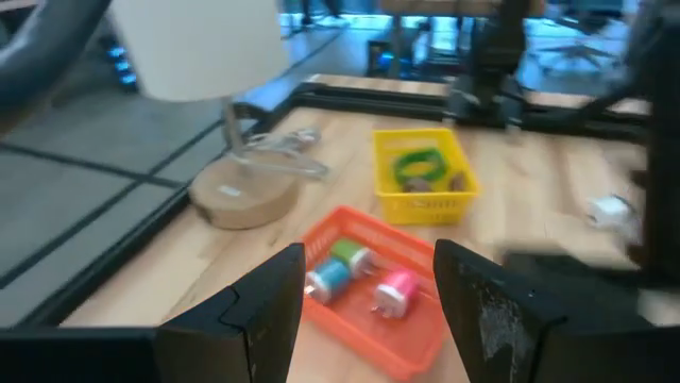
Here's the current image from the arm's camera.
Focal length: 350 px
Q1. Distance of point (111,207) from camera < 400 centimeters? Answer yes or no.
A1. Yes

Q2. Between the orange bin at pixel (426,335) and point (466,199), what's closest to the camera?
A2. The orange bin at pixel (426,335)

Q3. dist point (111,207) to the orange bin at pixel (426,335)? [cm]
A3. 213.6 centimeters

